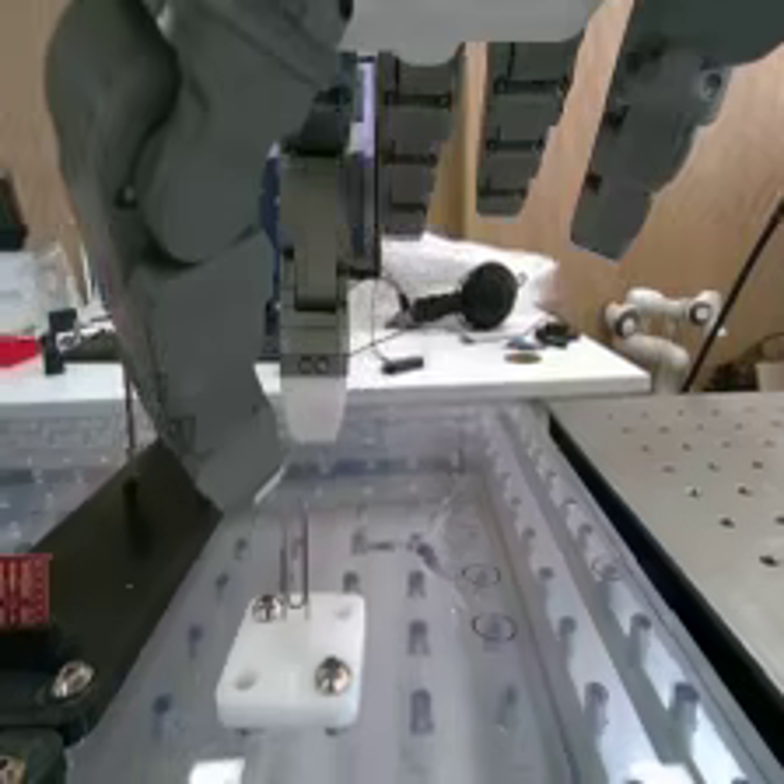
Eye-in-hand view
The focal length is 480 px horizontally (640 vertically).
the screwed-down white block at pixel (299,666) width (real): 1.5 inches
